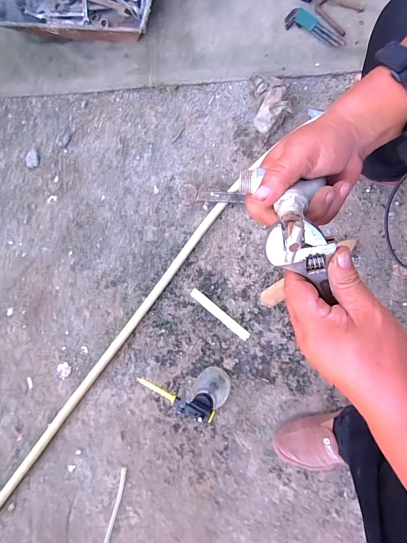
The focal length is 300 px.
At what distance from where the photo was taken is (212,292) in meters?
0.770

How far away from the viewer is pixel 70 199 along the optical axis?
0.837 m

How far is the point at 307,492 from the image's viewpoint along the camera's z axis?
73.6 centimetres

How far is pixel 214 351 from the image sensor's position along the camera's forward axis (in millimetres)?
770

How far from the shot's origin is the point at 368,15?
24.32 inches

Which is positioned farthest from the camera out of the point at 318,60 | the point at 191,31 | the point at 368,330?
the point at 191,31

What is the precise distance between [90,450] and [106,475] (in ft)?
0.204

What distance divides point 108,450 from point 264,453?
34.5 centimetres

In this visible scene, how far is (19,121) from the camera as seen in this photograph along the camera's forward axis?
86.3 cm

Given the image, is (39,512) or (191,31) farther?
(39,512)

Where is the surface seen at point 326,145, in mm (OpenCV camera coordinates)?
(100, -102, 214)

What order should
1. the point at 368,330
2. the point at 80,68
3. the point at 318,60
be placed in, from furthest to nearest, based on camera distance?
the point at 80,68, the point at 318,60, the point at 368,330

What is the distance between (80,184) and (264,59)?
603mm

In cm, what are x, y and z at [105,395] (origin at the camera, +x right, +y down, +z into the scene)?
(-20.8, 26.2, 81.6)

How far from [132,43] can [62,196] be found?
0.461 metres

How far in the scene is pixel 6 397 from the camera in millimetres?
862

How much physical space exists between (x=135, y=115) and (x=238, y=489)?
3.079 feet

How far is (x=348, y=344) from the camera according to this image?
0.216 m

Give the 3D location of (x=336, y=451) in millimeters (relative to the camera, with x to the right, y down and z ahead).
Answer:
(275, 345, 647)

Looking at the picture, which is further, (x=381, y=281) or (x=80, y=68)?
(x=80, y=68)

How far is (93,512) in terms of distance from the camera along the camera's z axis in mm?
817

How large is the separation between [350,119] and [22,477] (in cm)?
97.0

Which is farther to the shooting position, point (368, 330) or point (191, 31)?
point (191, 31)
